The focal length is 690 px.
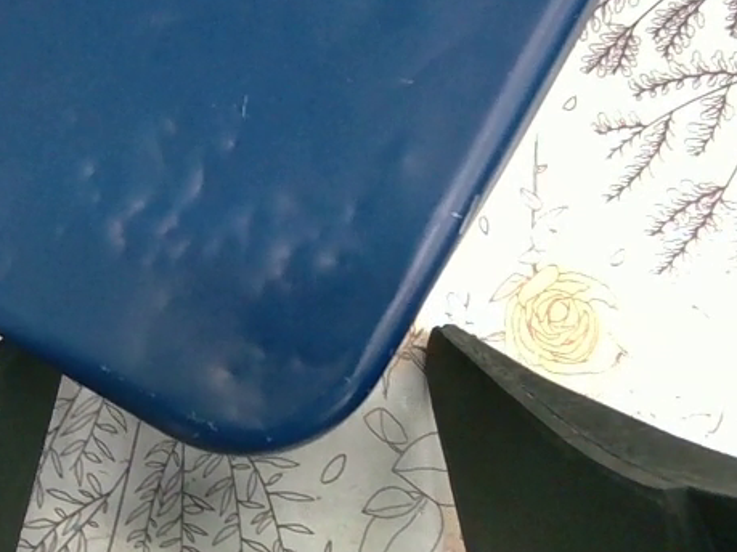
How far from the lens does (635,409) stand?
0.520 ft

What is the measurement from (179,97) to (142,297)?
0.031 m

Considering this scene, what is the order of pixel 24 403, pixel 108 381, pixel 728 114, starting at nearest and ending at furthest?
pixel 108 381, pixel 24 403, pixel 728 114

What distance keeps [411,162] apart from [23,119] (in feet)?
0.197

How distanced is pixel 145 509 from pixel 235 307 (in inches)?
3.00

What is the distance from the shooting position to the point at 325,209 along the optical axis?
0.329 ft

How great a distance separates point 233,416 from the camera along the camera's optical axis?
0.096 meters

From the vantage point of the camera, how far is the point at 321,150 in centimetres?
10.1

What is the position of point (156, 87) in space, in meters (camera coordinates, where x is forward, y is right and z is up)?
(0.101, -0.033, 0.029)

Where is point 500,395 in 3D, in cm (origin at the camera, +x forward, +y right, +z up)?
(11.2, 2.0, -1.8)

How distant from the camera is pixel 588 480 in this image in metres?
0.086

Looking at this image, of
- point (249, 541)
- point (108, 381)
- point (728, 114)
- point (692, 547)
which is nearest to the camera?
point (692, 547)

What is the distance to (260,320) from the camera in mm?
98

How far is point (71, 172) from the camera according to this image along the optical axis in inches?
3.90

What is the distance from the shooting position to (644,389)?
6.27 inches

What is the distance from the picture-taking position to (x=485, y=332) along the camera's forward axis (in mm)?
160

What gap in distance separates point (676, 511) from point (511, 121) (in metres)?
0.057

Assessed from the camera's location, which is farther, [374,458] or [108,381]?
[374,458]

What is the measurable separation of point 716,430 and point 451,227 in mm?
92

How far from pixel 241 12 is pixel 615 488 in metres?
0.082

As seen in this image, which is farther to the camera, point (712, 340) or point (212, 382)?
point (712, 340)

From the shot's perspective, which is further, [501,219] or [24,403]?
[501,219]

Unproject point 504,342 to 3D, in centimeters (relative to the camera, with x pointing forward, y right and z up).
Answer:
(16.0, 2.9, -1.5)
